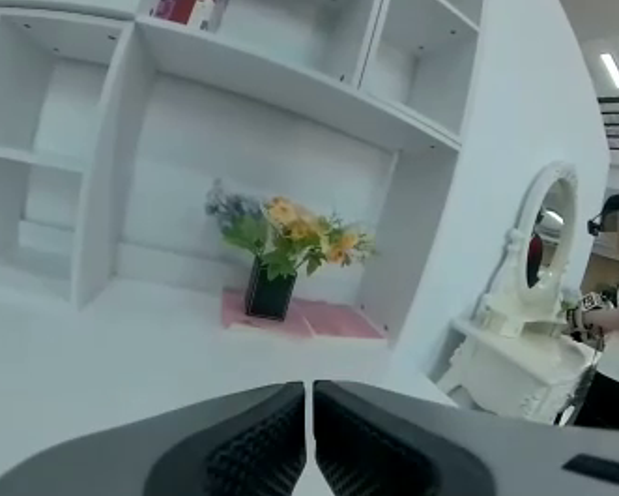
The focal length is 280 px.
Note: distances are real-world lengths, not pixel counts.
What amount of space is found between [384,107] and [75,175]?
0.70 m

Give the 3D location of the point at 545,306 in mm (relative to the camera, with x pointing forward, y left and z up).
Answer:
(1323, -1338, -329)

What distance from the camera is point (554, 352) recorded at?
3.187ft

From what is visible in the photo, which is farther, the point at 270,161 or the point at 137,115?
the point at 270,161

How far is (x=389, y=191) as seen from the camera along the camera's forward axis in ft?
2.67

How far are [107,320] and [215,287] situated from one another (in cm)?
30.5

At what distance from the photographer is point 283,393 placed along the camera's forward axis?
9.4 centimetres

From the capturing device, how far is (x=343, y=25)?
0.56 metres

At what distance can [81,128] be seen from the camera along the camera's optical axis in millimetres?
512

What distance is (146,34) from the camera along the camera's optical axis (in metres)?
0.37

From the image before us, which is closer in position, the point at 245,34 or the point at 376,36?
the point at 376,36

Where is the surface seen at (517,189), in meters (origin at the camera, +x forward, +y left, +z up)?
(1.071, -0.912, 0.254)

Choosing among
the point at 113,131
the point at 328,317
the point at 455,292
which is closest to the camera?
the point at 113,131

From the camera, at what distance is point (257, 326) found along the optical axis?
560 mm

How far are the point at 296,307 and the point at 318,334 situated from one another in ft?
0.42

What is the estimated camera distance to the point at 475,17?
543 mm

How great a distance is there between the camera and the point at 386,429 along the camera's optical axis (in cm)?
7.0

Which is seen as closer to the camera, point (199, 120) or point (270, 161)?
point (199, 120)

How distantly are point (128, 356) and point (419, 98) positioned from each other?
0.90 metres

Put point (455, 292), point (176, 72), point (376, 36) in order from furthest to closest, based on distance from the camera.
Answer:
point (455, 292) > point (176, 72) > point (376, 36)

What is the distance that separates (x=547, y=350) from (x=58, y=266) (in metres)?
1.71

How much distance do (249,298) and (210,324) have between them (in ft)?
0.33

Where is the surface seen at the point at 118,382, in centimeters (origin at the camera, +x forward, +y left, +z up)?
(30.3, 24.7, -17.6)
